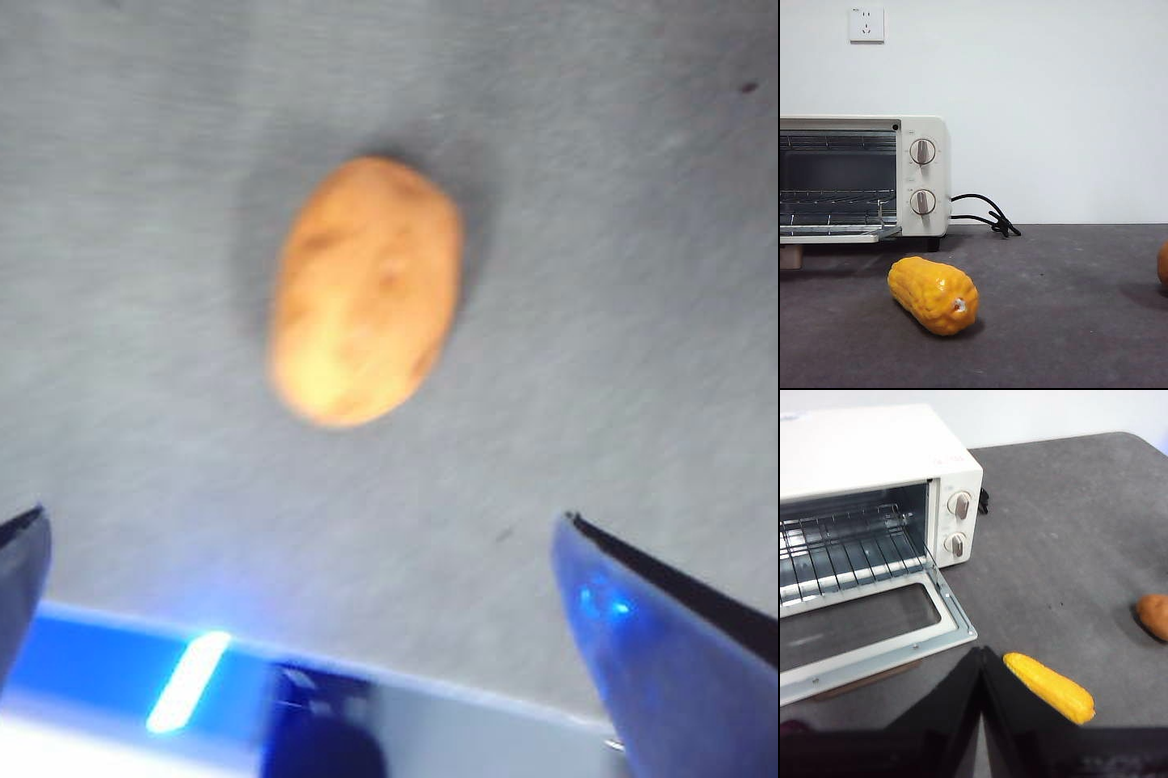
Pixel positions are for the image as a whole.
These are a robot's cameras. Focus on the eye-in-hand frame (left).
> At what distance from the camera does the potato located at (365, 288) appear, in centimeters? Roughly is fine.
25cm
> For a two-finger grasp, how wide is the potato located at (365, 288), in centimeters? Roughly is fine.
7cm
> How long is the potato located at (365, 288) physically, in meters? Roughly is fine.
0.10m
